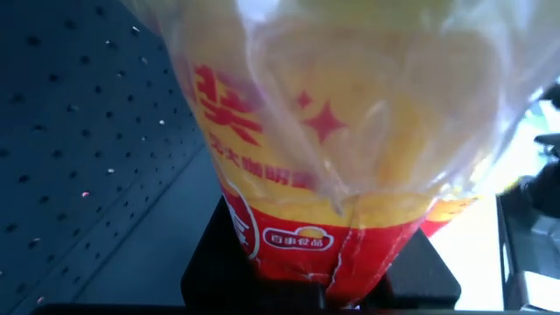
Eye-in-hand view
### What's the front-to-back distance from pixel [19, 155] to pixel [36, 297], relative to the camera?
44 millimeters

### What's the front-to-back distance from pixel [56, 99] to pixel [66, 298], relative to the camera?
62 millimeters

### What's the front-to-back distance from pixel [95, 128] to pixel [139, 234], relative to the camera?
83 millimeters

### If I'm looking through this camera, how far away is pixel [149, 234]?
321 millimeters

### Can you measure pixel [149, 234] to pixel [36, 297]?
106 millimeters

